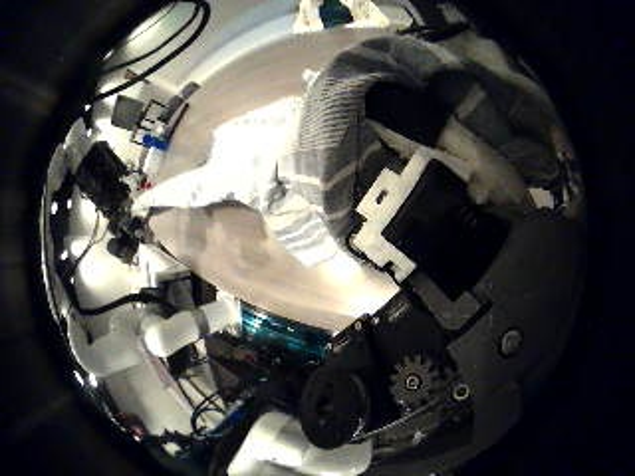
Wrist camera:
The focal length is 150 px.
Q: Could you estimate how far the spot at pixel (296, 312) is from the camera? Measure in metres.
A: It's roughly 0.297 metres from the lens.
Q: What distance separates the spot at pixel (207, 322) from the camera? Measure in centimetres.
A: Roughly 34.9 centimetres from the viewpoint.
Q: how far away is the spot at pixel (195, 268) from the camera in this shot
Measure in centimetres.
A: Looks like 43.0 centimetres.
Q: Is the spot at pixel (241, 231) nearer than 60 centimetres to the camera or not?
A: yep
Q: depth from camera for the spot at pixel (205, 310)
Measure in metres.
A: About 0.374 metres from the camera.
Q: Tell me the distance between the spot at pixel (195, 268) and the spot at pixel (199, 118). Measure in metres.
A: Around 0.762 metres.
